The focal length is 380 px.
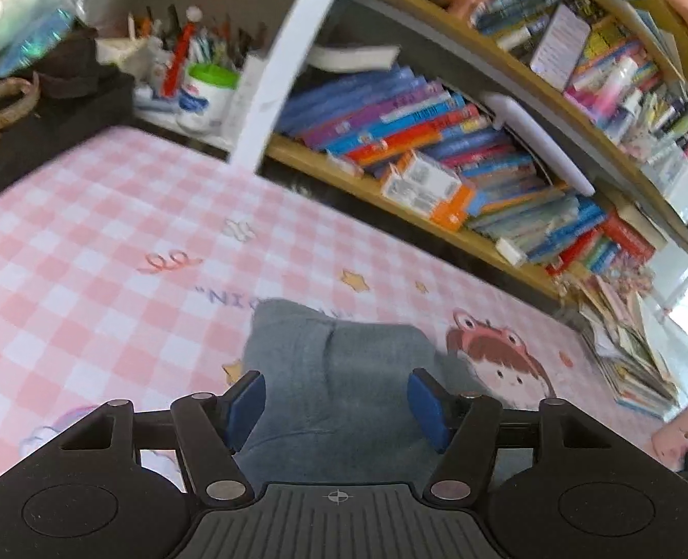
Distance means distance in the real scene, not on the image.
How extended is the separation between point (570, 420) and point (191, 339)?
0.254 meters

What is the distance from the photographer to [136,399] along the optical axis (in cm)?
20.9

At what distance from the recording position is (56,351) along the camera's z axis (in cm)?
19.8

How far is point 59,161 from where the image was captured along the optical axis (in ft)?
1.097

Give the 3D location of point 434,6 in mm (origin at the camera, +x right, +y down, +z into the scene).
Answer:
(118, -354, 395)

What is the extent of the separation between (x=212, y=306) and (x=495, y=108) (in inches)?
19.27

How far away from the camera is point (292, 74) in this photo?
43.8cm

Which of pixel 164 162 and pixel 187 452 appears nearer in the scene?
pixel 187 452

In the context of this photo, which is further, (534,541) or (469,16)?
(469,16)

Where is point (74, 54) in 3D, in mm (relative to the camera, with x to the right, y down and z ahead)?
(-321, -272, 314)

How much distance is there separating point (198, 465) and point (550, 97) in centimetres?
60.1

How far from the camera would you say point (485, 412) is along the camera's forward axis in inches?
3.41

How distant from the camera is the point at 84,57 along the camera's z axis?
1.081 feet

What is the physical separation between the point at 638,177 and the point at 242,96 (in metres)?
0.678

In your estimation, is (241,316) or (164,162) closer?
(241,316)

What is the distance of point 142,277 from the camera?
286 mm

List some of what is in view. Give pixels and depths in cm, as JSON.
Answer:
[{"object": "pink checked cloth", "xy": [81, 249], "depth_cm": 27.1}]

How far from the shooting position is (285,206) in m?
0.492
